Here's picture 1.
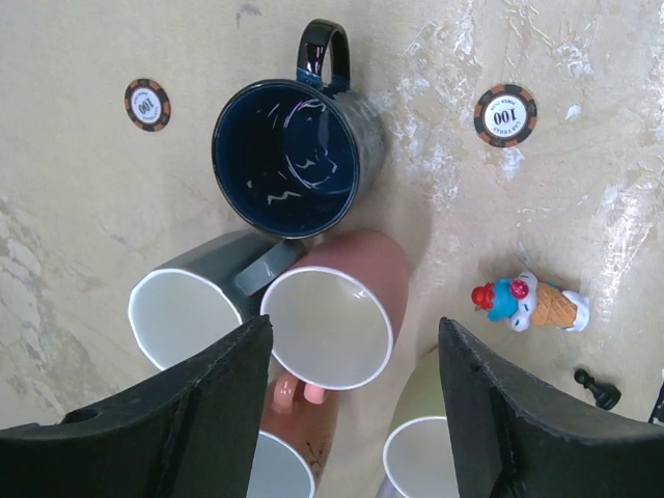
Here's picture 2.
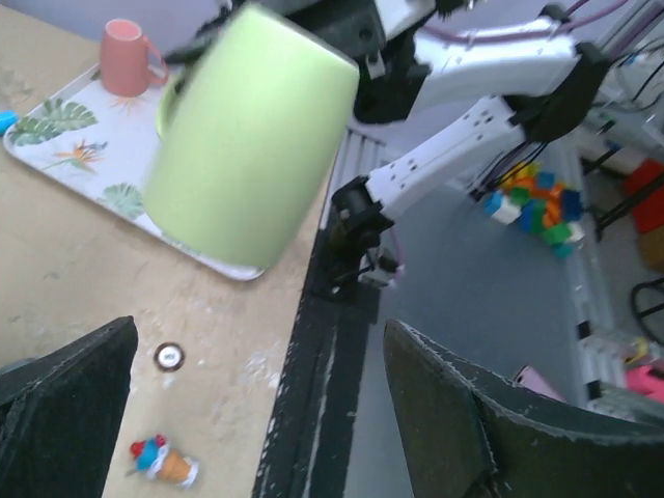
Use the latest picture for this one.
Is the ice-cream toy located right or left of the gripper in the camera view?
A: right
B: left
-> B
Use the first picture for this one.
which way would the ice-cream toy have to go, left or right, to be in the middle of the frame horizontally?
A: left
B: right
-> A
